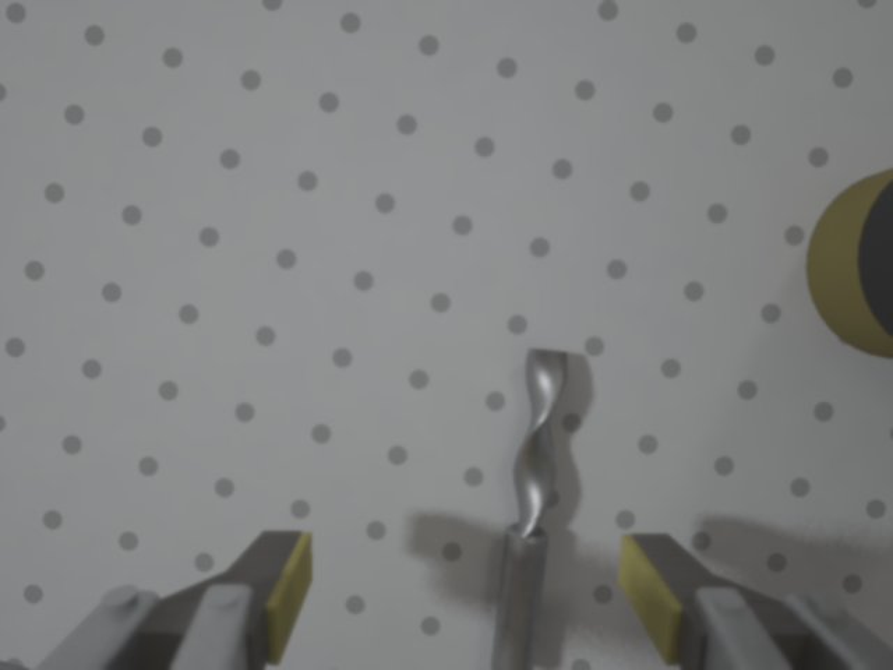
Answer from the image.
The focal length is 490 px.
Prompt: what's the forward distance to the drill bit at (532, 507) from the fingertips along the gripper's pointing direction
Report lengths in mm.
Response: about 15 mm

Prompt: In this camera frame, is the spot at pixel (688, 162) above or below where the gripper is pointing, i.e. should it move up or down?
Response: up

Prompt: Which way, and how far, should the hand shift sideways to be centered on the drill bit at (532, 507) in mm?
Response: 16 mm to the right

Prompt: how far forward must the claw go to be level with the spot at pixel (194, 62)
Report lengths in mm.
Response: about 38 mm

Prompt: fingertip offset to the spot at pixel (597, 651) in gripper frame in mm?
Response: 34 mm to the right, 38 mm down, 19 mm forward

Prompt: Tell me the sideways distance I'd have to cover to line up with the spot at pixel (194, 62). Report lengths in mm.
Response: 64 mm to the left

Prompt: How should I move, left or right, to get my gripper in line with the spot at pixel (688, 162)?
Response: right

